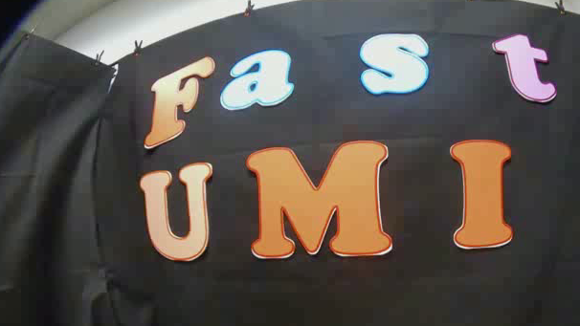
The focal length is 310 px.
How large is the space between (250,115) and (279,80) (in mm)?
142

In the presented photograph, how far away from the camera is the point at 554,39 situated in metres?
0.699

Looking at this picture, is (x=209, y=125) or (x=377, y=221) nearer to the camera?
(x=377, y=221)

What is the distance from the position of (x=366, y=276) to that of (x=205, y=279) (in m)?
0.500

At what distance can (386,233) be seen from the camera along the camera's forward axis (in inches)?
28.31

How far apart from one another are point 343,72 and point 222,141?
41.0 cm

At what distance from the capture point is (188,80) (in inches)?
42.14

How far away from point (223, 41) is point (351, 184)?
77.6 centimetres

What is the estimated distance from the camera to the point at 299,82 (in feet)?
2.955

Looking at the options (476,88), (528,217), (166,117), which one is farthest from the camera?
(166,117)

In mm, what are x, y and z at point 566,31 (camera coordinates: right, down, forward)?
(827, -621, 683)

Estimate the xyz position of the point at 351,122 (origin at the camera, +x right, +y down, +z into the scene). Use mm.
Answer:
(155, -123, 814)

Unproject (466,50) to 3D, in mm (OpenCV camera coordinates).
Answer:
(466, -416, 774)

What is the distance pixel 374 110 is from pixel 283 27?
0.497 metres

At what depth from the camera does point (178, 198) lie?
964 mm

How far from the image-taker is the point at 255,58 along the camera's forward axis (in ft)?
3.224

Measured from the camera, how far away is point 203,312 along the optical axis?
0.886m

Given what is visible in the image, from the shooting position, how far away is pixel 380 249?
712mm

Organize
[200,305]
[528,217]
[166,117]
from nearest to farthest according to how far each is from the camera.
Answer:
[528,217] < [200,305] < [166,117]

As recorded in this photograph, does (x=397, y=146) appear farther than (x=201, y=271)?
No

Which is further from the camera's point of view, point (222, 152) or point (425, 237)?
point (222, 152)

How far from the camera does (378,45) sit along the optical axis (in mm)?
860

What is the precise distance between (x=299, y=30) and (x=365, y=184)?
0.633 m
